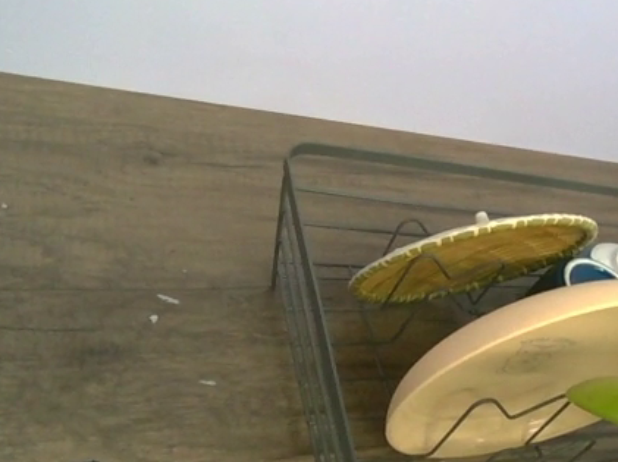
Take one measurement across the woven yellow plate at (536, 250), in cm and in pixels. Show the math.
Physical size ≈ 16.4 cm
Edge pixels: (350, 288), (589, 218)
Size in pixels = sqrt((589 - 350)^2 + (288 - 218)^2) = 249 px
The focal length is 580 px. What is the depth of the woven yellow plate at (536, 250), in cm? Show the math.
Depth = focal length * physical size / size in pixels = 580 * 16.4 / 249 = 38.2 cm
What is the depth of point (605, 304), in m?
0.259
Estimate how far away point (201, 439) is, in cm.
35.3
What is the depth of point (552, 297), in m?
0.270
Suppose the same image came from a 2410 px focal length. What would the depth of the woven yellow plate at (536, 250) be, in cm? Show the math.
Depth = focal length * physical size / size in pixels = 2410 * 16.4 / 249 = 158.7 cm
